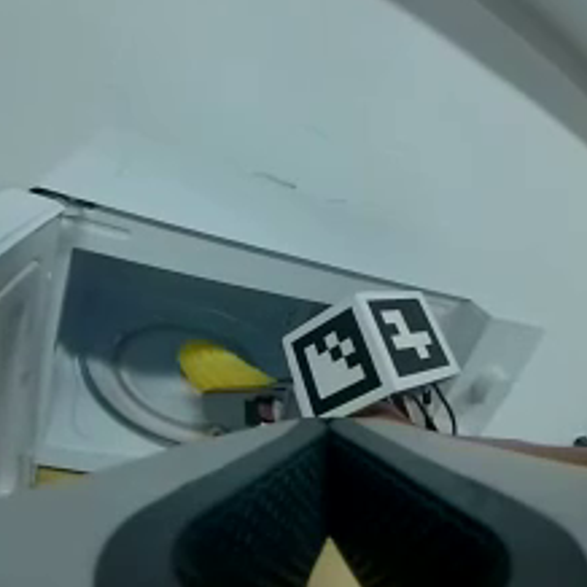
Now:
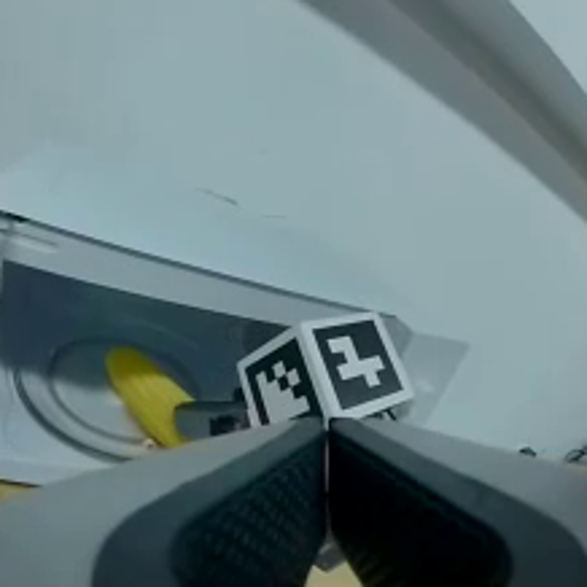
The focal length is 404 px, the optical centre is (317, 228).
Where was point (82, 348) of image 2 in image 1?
[148, 334]
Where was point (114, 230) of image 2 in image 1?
[184, 214]
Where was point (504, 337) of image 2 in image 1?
[565, 322]
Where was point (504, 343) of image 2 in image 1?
[565, 328]
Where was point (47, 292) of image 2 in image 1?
[115, 278]
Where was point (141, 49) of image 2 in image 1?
[195, 34]
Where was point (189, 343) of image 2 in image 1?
[253, 327]
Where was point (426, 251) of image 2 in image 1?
[488, 233]
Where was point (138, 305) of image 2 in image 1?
[201, 291]
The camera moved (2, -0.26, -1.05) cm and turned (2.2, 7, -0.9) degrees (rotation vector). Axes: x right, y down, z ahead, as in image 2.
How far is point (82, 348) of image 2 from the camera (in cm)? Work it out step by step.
In image 1: (148, 334)
Lens distortion: too large to triangulate
Depth ≈ 43.7 cm
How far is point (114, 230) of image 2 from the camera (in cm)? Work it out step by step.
In image 1: (184, 214)
Lens distortion: too large to triangulate
Depth ≈ 27.4 cm
